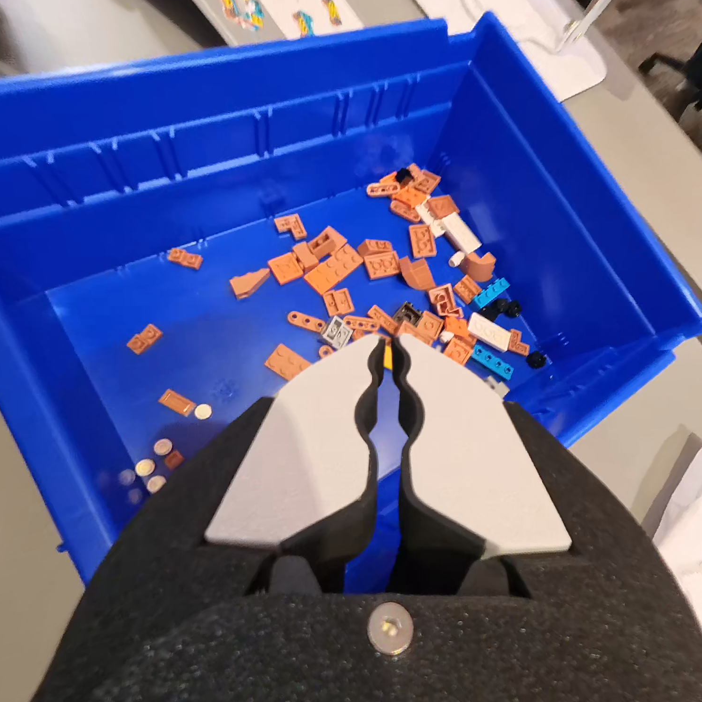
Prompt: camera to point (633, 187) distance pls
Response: 13.6 inches

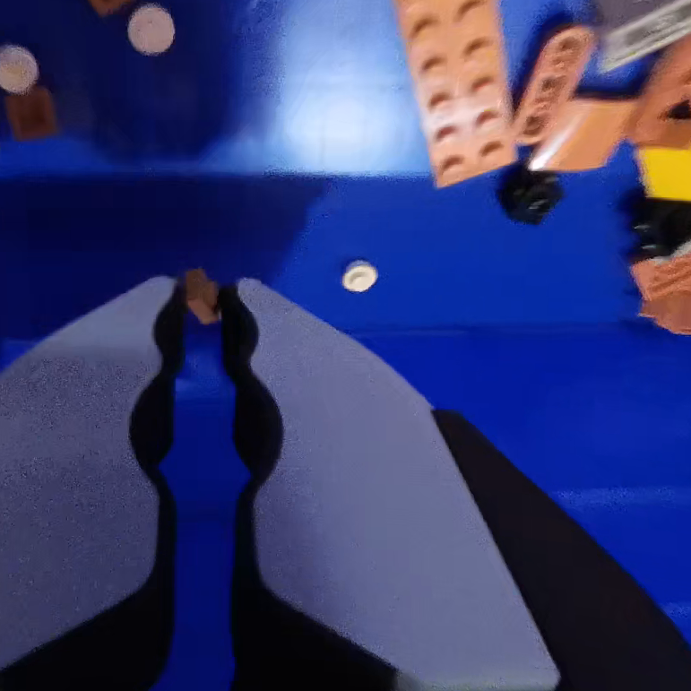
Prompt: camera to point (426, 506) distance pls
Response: 3.4 inches

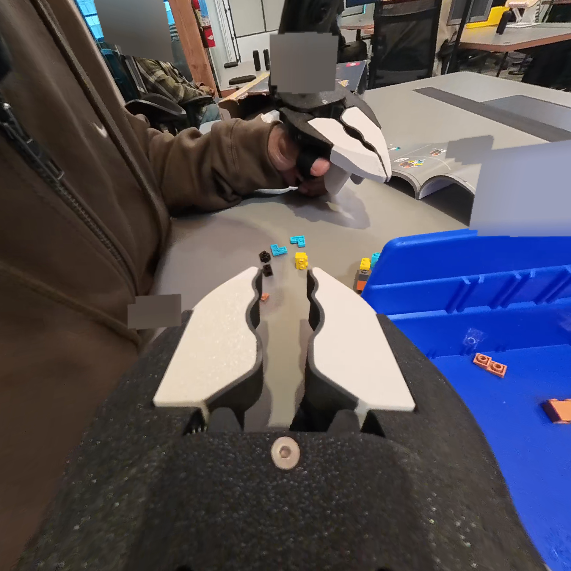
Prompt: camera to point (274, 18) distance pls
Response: 170.9 inches

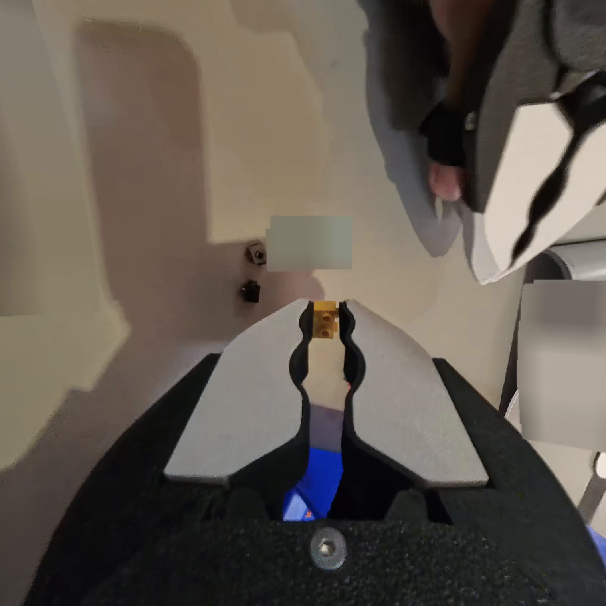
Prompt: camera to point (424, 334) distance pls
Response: 9.0 inches

